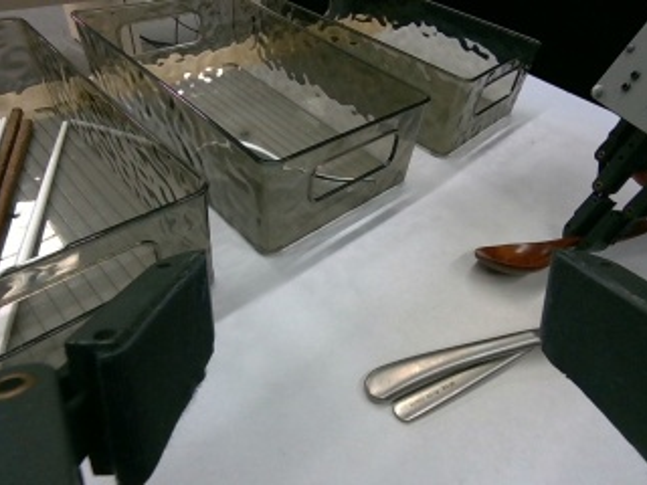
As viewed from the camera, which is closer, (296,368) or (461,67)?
(296,368)

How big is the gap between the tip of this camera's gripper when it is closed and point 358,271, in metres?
0.18

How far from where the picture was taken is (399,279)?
0.29 metres

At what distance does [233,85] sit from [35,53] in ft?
0.55

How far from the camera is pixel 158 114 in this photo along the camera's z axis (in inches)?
12.59

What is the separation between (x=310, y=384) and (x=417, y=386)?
58 millimetres

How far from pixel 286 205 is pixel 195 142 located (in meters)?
0.08

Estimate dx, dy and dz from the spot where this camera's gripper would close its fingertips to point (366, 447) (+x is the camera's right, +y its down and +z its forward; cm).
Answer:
(0.7, 9.3, 10.1)

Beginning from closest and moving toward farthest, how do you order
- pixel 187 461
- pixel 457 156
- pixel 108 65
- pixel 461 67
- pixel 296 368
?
pixel 187 461 < pixel 296 368 < pixel 108 65 < pixel 457 156 < pixel 461 67

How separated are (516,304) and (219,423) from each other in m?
0.20

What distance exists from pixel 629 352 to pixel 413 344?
19.4 centimetres

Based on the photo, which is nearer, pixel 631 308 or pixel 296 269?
pixel 631 308

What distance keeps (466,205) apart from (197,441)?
0.860 feet

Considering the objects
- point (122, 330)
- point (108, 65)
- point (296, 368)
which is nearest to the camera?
point (122, 330)

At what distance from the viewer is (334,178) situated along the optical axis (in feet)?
1.16

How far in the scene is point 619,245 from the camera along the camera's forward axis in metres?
0.34

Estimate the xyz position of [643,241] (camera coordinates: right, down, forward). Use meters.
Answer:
(0.265, -0.001, 0.348)

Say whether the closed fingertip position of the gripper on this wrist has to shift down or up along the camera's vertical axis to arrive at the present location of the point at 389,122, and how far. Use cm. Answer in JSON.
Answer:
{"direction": "up", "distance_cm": 8.8}

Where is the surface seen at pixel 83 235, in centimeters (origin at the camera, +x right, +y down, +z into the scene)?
(-15.5, -0.5, 29.1)

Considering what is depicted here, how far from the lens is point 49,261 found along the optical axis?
0.595 feet

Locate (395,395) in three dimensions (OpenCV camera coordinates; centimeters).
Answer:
(3.9, 8.2, 23.3)

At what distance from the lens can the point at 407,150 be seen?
1.108ft

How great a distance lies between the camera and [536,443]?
0.728 feet

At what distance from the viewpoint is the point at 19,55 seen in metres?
0.35

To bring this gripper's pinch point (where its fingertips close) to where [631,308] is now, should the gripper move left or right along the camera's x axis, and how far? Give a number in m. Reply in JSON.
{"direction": "right", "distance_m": 0.036}

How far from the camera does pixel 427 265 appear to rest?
1.000 ft

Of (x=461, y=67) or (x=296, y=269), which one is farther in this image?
(x=461, y=67)
